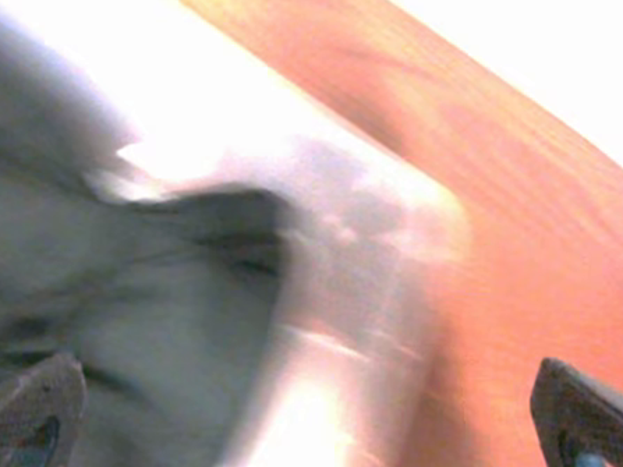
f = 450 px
Operator: Estimate how far from the lens the surface at (78, 456) is. [cm] A rough figure will do.
Robot: 28 cm
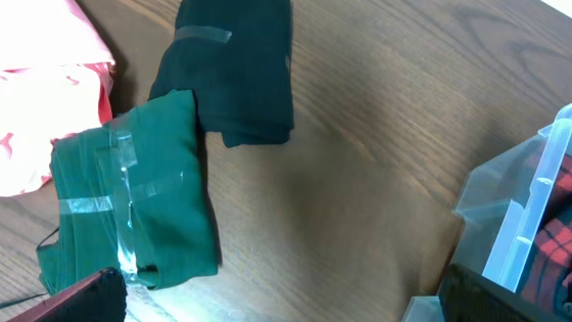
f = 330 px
Operator: Estimate how far from the lens the surface at (483, 297) is. [cm] A rough figure will do.
Robot: 8 cm
